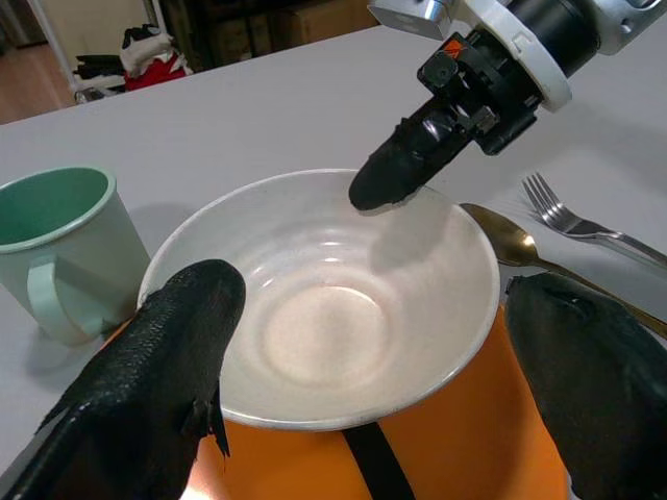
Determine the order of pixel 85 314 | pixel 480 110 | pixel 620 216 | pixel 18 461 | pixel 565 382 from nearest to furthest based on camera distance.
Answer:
1. pixel 18 461
2. pixel 565 382
3. pixel 480 110
4. pixel 85 314
5. pixel 620 216

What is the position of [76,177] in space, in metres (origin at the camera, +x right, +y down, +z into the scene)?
(-0.168, -0.047, 0.267)

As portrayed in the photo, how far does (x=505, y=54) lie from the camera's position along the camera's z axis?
0.174 metres

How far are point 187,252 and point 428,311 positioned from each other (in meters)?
0.130

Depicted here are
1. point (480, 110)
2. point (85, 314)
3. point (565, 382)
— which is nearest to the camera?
point (565, 382)

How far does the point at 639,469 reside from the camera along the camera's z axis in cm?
6.2

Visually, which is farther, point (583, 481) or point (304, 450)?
point (304, 450)

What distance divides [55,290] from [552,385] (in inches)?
8.69

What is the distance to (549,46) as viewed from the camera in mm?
172

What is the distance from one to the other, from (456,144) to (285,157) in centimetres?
24.0

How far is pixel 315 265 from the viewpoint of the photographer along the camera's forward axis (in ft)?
0.862

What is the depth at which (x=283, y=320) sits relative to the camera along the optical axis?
0.247m

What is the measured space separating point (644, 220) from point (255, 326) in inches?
10.94

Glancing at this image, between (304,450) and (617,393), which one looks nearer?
(617,393)

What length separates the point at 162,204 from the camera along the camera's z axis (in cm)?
37.1

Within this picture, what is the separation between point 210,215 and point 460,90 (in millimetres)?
141

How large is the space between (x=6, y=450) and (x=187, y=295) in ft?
0.723

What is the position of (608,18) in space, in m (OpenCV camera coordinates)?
(0.101, -0.090, 0.165)

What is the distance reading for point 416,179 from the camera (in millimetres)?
217

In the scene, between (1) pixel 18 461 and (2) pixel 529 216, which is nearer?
(1) pixel 18 461

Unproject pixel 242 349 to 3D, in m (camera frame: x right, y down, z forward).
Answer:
(-0.053, 0.052, 0.226)

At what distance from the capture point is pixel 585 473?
7.3cm

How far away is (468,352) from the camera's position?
0.166 m
